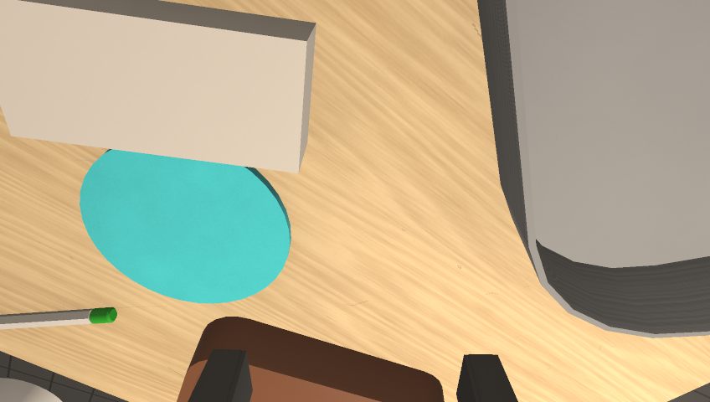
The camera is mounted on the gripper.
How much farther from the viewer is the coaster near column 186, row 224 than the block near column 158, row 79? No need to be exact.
About 57 millimetres.
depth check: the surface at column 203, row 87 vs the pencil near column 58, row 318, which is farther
The pencil near column 58, row 318.
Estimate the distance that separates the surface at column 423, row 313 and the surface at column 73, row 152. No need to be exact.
About 175 millimetres.
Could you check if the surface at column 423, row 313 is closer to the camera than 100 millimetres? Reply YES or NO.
NO.
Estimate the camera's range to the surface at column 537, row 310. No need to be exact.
About 218 millimetres.
